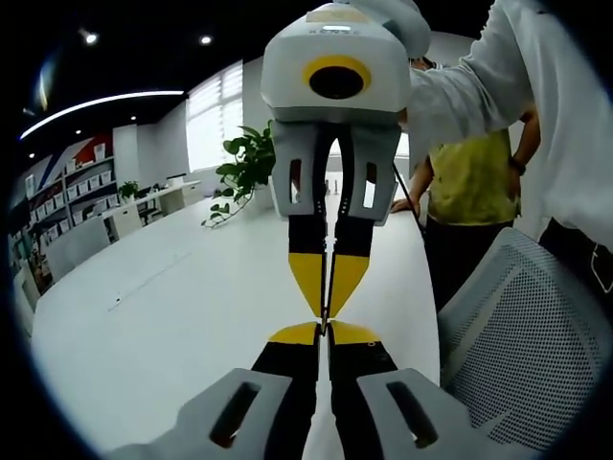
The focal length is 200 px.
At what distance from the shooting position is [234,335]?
23.5 centimetres

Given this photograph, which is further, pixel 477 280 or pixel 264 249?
pixel 264 249

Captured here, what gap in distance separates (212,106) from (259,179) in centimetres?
330.8

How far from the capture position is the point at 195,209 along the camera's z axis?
937 millimetres

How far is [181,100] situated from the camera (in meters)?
2.818

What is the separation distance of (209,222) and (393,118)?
76.6 centimetres

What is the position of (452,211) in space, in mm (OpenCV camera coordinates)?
(421, -72, 543)

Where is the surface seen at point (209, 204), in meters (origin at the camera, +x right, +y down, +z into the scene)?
(-0.628, -0.165, 1.015)

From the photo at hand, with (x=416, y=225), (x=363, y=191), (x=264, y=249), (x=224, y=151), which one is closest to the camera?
(x=363, y=191)

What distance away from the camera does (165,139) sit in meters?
3.328

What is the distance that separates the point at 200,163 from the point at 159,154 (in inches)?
73.32

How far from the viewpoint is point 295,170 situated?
0.118 meters

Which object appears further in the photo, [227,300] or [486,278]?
[227,300]

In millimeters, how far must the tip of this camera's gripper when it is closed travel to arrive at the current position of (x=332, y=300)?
19

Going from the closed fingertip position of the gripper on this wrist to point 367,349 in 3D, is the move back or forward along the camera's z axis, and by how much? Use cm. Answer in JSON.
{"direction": "back", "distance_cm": 4.0}

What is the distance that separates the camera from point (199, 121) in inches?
113.19

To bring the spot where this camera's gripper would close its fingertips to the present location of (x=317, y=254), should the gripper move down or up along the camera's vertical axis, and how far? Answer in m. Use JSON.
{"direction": "up", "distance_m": 0.046}

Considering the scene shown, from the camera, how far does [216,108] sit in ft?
8.739

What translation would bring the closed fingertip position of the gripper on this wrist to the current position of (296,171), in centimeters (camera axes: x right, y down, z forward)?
(-1.8, -9.7, 0.3)

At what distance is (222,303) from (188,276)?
0.147m

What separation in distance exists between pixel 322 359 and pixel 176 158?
4792 mm

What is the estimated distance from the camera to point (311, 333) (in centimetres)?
9.4

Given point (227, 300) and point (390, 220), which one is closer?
point (227, 300)

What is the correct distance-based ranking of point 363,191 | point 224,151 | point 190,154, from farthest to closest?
point 190,154 → point 224,151 → point 363,191

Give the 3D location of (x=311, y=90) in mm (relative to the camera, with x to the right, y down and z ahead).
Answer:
(-4, -64, 74)

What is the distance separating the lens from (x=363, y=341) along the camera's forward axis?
0.082 meters

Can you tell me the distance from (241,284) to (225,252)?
160 mm
